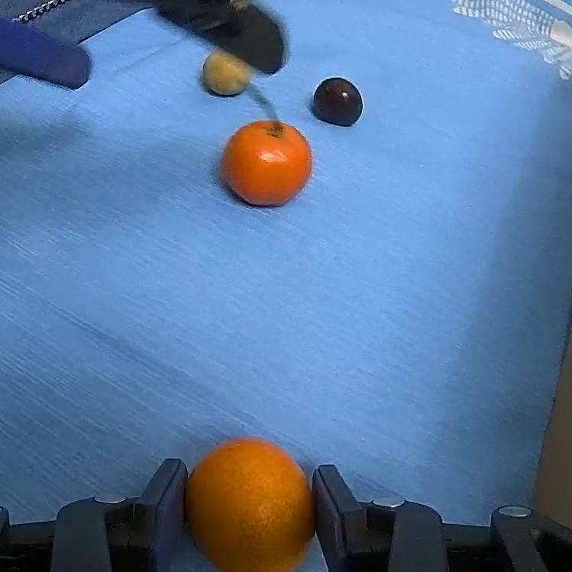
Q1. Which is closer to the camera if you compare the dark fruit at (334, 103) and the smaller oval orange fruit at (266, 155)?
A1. The smaller oval orange fruit is nearer the lens.

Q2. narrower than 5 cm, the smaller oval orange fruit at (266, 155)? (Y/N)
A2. Y.

